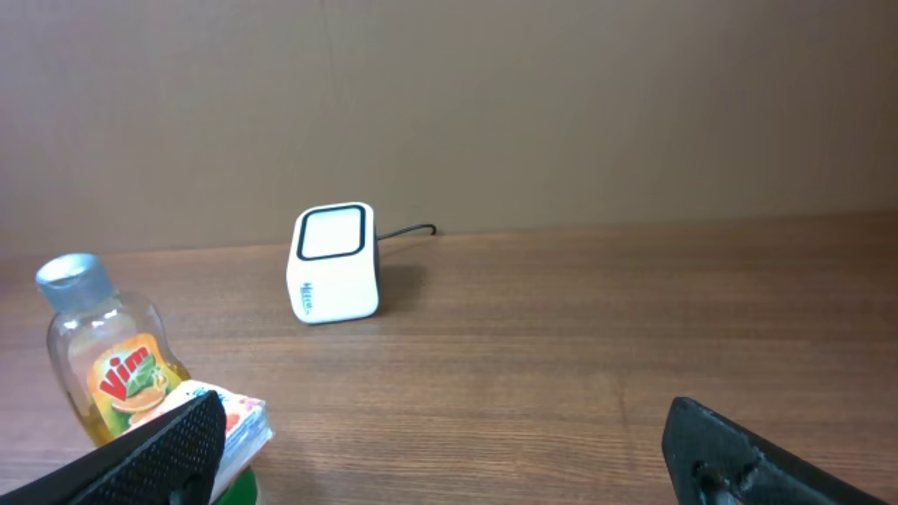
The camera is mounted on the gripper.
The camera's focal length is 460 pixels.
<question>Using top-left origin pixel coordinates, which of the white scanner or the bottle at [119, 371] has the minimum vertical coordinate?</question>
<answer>the white scanner</answer>
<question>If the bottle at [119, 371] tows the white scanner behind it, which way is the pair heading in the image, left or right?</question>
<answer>left</answer>
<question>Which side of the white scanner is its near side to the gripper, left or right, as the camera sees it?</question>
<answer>right</answer>
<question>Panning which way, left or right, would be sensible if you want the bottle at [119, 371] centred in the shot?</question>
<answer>left</answer>
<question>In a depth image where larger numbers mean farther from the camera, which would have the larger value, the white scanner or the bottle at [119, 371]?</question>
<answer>the white scanner</answer>
